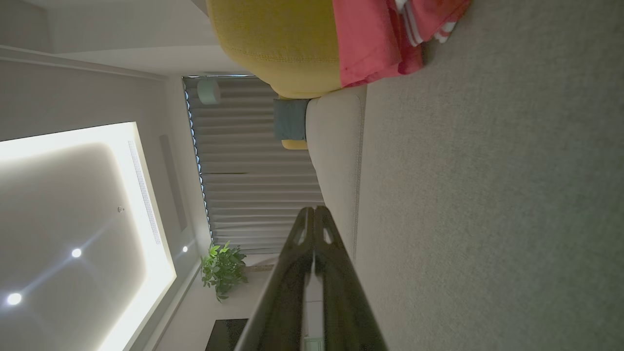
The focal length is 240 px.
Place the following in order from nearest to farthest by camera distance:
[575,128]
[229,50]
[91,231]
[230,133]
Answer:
[575,128] → [229,50] → [91,231] → [230,133]

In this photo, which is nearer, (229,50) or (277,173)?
(229,50)

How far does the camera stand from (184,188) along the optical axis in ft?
12.879

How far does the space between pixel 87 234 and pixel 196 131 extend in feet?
6.611

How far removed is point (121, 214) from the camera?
265.3 cm

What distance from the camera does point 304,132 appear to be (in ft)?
9.054

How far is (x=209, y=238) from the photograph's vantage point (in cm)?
430.5

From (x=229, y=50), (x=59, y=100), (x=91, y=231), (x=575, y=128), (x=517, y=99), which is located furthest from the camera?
(x=91, y=231)

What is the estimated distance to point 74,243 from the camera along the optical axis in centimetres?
208.0

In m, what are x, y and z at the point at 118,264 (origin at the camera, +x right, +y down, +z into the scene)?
(-2.150, 0.771, 2.609)

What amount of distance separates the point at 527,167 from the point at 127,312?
12.246 feet

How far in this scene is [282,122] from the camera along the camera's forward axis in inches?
109.66

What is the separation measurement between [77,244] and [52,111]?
45.60 inches

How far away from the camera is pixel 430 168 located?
194 millimetres

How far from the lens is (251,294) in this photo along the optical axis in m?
3.366

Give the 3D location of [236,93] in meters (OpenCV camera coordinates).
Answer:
(-1.116, -1.489, 3.502)

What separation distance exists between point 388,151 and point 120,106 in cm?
328.8

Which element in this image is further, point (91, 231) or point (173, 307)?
point (173, 307)

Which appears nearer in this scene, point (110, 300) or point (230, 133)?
point (110, 300)

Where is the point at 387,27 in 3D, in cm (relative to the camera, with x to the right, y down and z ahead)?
(5.2, -11.5, 16.2)

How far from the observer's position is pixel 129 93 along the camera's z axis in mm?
2701

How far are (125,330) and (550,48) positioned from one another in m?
3.755

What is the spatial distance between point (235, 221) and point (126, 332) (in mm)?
2081
